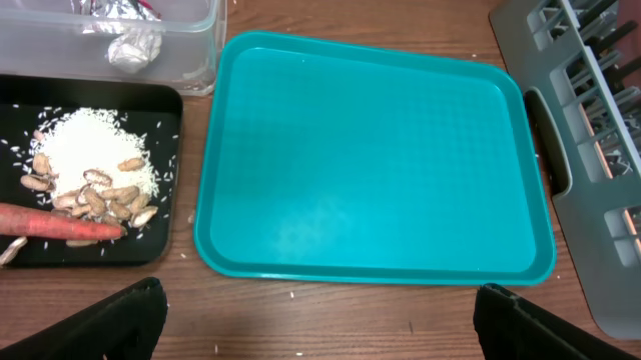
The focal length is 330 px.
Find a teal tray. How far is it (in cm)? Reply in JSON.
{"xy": [371, 181], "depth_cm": 38.5}
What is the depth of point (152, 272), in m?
0.315
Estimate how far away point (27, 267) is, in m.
0.288
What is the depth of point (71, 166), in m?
0.327
